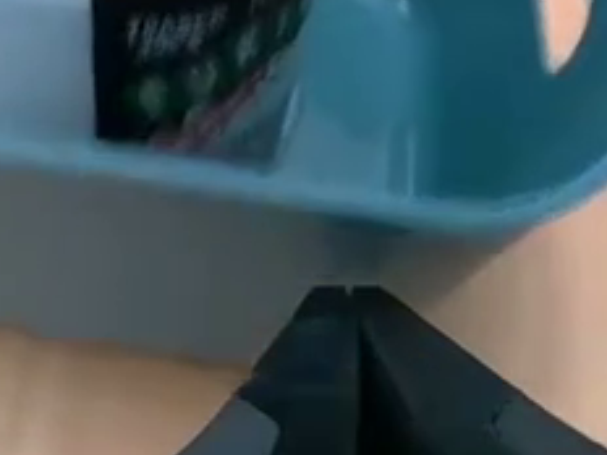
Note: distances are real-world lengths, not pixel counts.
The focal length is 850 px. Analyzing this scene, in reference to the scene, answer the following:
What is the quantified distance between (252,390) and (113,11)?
0.182 feet

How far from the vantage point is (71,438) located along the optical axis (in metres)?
0.157

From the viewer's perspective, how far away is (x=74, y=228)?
0.360ft

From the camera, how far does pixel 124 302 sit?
13.4 centimetres

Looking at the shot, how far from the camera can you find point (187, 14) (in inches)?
4.32

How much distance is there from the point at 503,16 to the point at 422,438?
130 mm

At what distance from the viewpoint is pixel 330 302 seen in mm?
99

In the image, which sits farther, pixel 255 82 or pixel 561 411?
pixel 561 411

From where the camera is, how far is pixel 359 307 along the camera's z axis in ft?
0.319

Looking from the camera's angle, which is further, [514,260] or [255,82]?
[514,260]

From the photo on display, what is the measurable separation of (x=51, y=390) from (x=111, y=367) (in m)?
0.012

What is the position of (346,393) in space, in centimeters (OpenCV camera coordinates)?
(0.4, 1.5, 7.7)

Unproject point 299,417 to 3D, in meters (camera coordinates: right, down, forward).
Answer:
(0.000, 0.015, 0.070)

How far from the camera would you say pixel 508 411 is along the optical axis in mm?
73

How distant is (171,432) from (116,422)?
1.1cm

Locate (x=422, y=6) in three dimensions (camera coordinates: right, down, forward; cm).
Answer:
(3.0, -5.6, 21.3)

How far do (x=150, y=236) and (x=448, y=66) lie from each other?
11.2 centimetres

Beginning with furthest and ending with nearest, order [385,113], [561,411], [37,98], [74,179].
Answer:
1. [385,113]
2. [561,411]
3. [37,98]
4. [74,179]

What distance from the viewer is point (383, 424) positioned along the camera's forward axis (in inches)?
3.21

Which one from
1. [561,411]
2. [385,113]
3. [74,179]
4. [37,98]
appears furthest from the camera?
[385,113]

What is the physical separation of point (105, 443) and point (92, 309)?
3.3 cm

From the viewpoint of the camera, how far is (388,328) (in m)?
0.092

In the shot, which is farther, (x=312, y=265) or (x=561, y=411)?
(x=561, y=411)
